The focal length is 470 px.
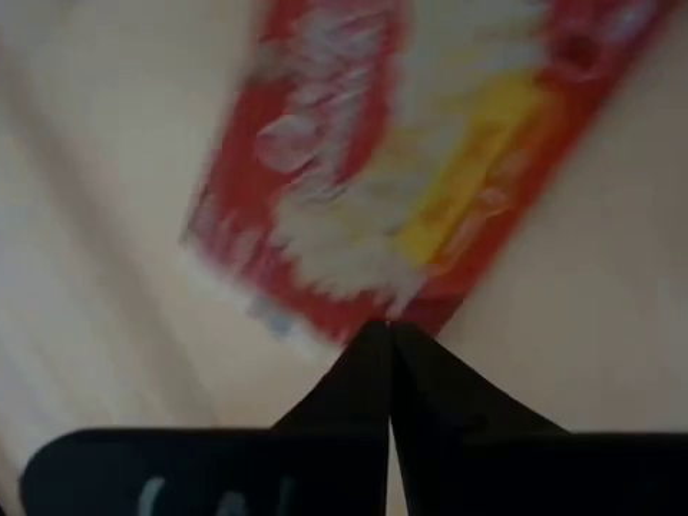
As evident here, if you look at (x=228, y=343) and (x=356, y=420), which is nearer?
(x=356, y=420)

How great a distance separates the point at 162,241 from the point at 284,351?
63 millimetres

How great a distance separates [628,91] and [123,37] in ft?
0.547

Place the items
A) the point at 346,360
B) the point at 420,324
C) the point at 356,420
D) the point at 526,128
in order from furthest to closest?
the point at 420,324 → the point at 526,128 → the point at 346,360 → the point at 356,420

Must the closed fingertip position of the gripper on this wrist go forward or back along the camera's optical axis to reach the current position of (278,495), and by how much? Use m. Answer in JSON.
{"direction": "back", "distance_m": 0.074}

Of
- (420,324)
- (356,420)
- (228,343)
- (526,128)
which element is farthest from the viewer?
(228,343)

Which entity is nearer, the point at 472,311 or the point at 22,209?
the point at 472,311

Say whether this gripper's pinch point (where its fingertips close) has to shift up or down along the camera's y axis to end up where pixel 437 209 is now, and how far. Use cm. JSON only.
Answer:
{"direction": "up", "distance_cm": 3.4}

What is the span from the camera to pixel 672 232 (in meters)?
0.110

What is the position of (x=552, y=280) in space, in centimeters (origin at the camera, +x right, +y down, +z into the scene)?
(5.7, 0.6, 12.4)

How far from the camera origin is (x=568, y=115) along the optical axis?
11.2 centimetres

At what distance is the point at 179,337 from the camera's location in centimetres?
18.9

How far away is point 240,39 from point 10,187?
148 millimetres

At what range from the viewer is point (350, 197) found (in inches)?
5.60

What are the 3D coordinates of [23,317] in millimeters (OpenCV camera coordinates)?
(-160, 30, 232)

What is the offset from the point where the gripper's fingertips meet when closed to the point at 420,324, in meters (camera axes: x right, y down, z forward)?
(0.012, 0.001, 0.036)

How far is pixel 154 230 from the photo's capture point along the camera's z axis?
0.582 ft

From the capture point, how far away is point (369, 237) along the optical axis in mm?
144

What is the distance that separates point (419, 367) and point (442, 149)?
70 mm

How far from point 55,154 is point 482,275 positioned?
0.603 feet

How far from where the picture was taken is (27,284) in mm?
225

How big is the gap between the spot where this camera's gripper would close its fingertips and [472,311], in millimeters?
38

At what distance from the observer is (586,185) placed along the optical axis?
0.114 metres

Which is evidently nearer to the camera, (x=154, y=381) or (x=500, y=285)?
(x=500, y=285)

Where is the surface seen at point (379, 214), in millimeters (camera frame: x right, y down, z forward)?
(11, -13, 140)

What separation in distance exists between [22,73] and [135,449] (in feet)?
0.763

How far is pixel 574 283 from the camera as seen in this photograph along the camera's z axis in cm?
12.2
